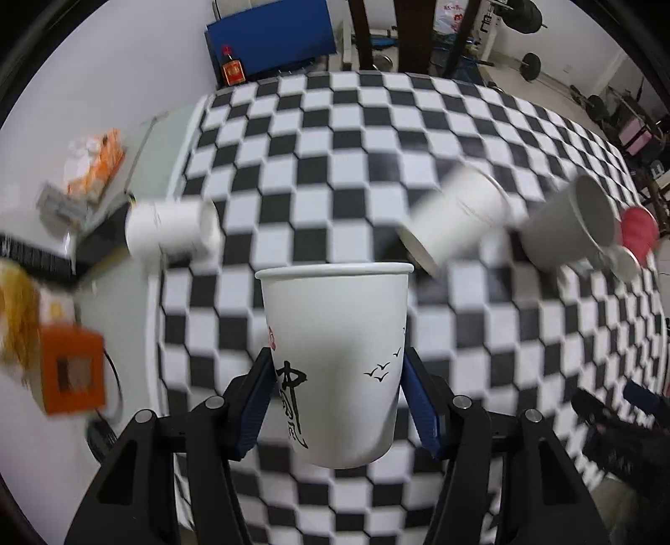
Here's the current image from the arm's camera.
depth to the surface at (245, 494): 18.3 centimetres
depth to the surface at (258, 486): 18.6 centimetres
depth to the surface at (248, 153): 26.4 centimetres
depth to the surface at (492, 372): 20.0 centimetres
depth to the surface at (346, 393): 8.7 centimetres
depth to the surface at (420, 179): 24.4 centimetres
